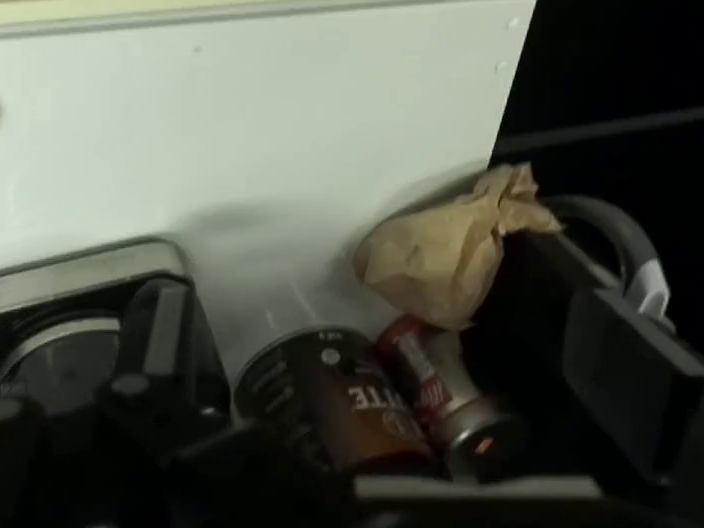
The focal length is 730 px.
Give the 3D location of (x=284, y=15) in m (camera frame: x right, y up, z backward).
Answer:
(-0.044, 0.162, -0.473)

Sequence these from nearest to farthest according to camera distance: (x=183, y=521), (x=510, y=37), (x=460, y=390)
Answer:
(x=183, y=521)
(x=510, y=37)
(x=460, y=390)

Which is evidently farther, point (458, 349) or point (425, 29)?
point (458, 349)

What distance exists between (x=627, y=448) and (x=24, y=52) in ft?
1.339

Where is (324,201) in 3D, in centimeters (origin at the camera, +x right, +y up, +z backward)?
(-2.3, 5.1, -59.4)

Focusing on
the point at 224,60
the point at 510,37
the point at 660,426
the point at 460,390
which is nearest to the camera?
the point at 660,426

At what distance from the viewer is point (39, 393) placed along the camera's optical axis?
1.614 feet

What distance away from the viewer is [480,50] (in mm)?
552

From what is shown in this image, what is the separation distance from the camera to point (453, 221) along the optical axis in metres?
0.584

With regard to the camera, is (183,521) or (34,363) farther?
(34,363)

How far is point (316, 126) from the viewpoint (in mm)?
541

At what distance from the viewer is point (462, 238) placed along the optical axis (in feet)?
1.901

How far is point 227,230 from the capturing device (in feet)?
1.897

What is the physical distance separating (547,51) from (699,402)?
50.37 inches

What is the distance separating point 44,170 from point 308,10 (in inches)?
8.27

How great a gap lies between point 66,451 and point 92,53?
39.1 centimetres

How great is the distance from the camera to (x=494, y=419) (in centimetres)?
62.4

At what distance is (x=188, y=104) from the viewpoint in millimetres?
491

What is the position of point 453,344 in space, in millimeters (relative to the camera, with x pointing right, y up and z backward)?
(89, -72, -682)

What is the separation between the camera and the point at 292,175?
564 mm

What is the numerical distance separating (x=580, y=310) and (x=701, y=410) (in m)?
0.042

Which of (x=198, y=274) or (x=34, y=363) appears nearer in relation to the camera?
(x=34, y=363)
